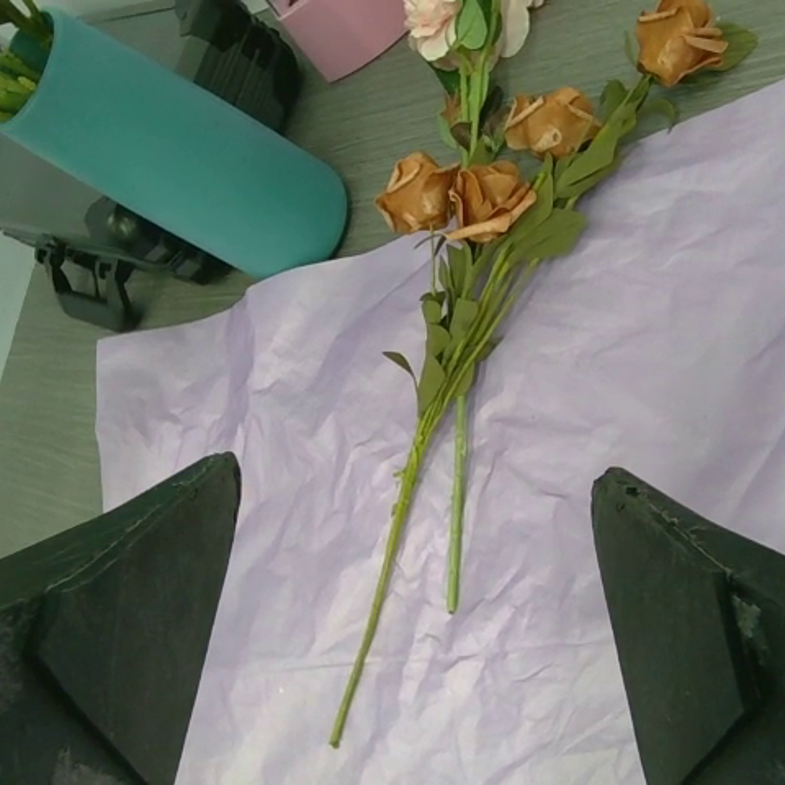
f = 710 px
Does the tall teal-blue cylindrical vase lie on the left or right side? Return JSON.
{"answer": "left"}
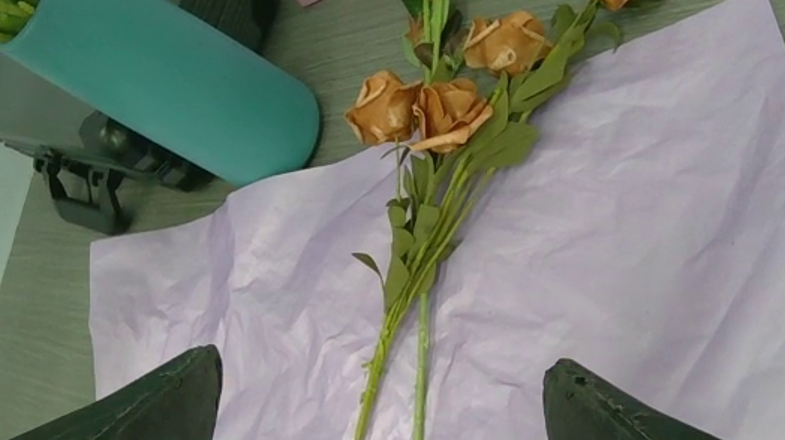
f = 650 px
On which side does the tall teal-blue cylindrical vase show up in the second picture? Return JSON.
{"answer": "left"}
